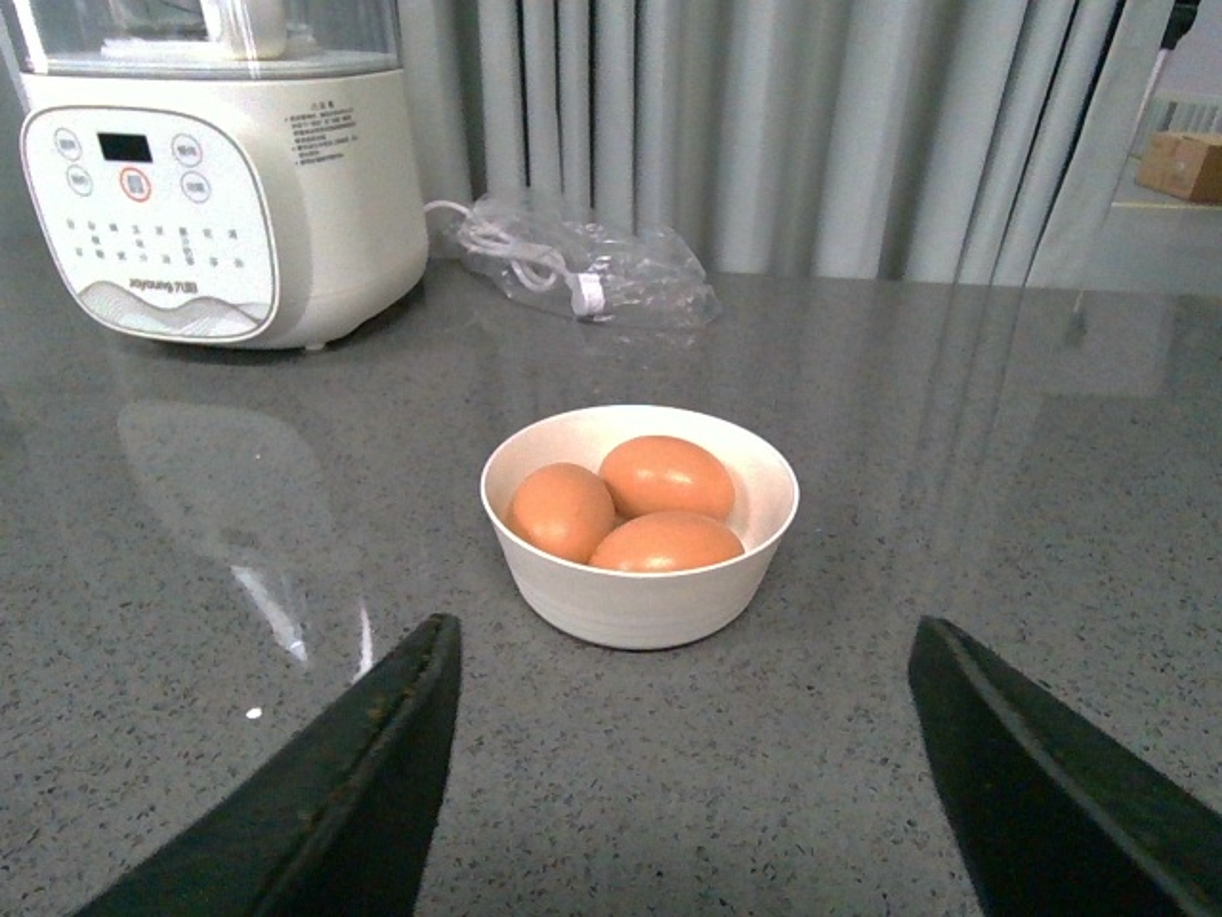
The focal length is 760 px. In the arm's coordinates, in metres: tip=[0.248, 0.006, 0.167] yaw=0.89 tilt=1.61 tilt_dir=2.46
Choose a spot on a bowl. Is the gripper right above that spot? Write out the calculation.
Bowl: pixel (617, 610)
Going straight down, the gripper lands: below the picture
Offset right in the picture ≈ -0.008 m
Offset up in the picture ≈ 0.121 m
Picture right, in the arm's axes = (cos(yaw), sin(yaw)) = (cos(0.89), sin(0.89)) = (0.629, 0.777)
Picture up, in the arm's axes = (-sin(yaw), cos(yaw)) = (-0.777, 0.629)
Move = offset right × picture right + offset up × picture up = -0.008 × (0.629, 0.777) + 0.121 × (-0.777, 0.629) = (-0.099, 0.070) m
New position = tip + move = (0.248, 0.006) + (-0.099, 0.070) = (0.149, 0.076) m
Distance to move = √((-0.099)² + 0.070²) = 0.121 m
Lined up (within 0.02 m)? 0.121 ≥ 0.02, so no
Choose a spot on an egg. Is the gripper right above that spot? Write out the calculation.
Egg: pixel (659, 543)
Going straight down, the gripper lands: below the picture
Offset right in the picture ≈ 0.007 m
Offset up in the picture ≈ 0.137 m
Picture right, in the arm's axes = (cos(yaw), sin(yaw)) = (cos(0.89), sin(0.89)) = (0.629, 0.777)
Picture up, in the arm's axes = (-sin(yaw), cos(yaw)) = (-0.777, 0.629)
Move = offset right × picture right + offset up × picture up = 0.007 × (0.629, 0.777) + 0.137 × (-0.777, 0.629) = (-0.102, 0.092) m
New position = tip + move = (0.248, 0.006) + (-0.102, 0.092) = (0.146, 0.098) m
Distance to move = √((-0.102)² + 0.092²) = 0.137 m
Lined up (within 0.02 m)? 0.137 ≥ 0.02, so no
